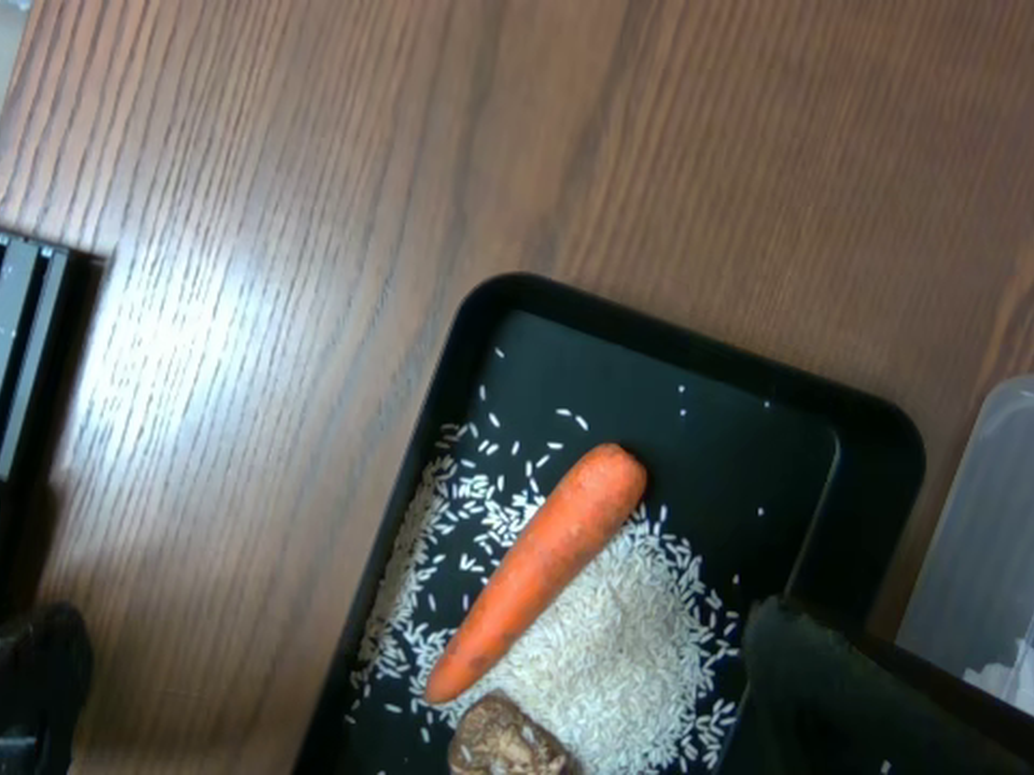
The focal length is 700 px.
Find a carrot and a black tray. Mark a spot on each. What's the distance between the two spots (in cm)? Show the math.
Carrot: pixel (582, 513), depth ≈ 27.7 cm
Black tray: pixel (785, 463), depth ≈ 29.9 cm
Difference in the image plane ≈ 9.4 cm
Depth difference = 29.9 - 27.7 = 2.2 cm
Distance = sqrt(difference in the image plane^2 + depth difference^2) = sqrt(9.4^2 + 2.2^2) = 9.7 cm
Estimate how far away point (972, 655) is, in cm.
26.3
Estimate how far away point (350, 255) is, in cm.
30.3
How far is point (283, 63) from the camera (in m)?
0.300
